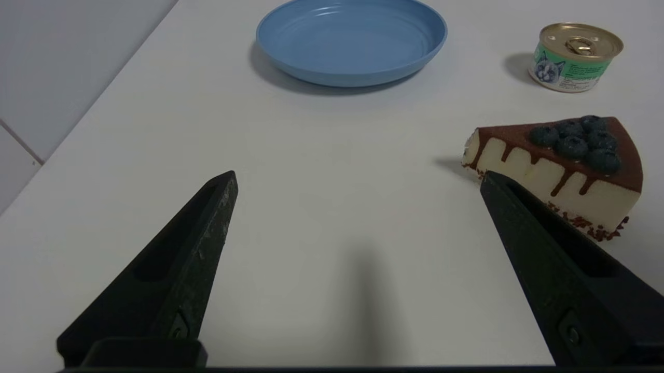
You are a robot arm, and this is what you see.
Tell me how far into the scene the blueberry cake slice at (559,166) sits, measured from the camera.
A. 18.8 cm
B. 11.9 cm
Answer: A. 18.8 cm
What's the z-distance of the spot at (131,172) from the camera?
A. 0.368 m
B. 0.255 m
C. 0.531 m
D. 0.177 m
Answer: B. 0.255 m
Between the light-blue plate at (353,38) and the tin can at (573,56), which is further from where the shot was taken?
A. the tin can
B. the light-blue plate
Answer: B. the light-blue plate
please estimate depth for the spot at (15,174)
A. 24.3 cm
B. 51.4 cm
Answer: A. 24.3 cm
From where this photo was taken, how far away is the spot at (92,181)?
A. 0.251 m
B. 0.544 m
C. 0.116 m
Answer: A. 0.251 m
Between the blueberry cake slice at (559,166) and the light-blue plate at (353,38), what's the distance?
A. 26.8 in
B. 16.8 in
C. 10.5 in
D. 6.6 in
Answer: C. 10.5 in
